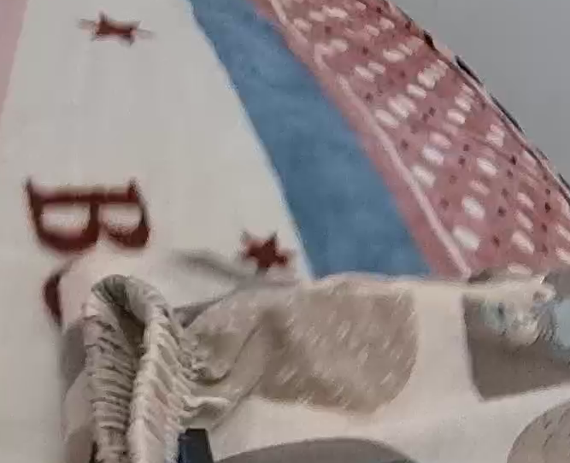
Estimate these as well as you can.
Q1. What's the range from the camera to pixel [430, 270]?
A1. 0.27 m

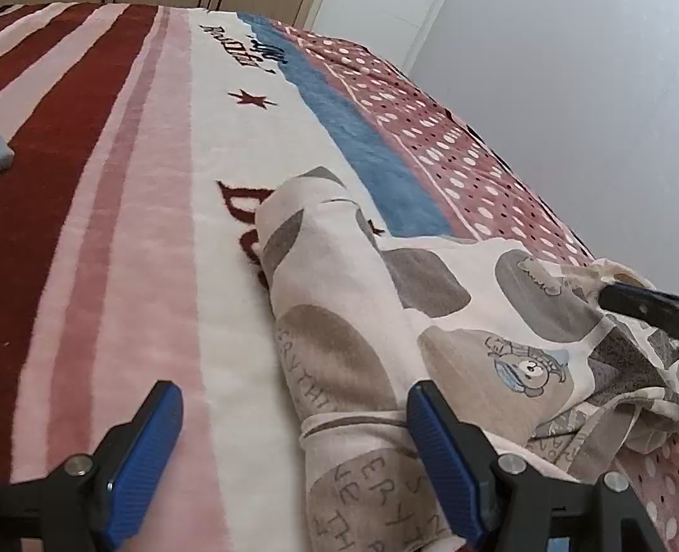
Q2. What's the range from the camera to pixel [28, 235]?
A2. 0.15 m

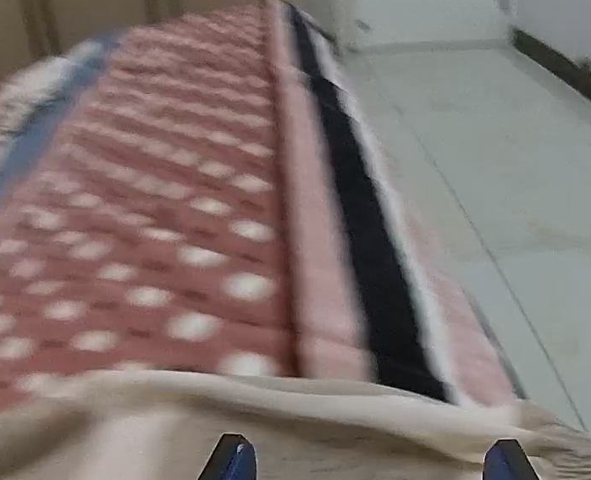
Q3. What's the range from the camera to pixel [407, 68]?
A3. 2.13 m

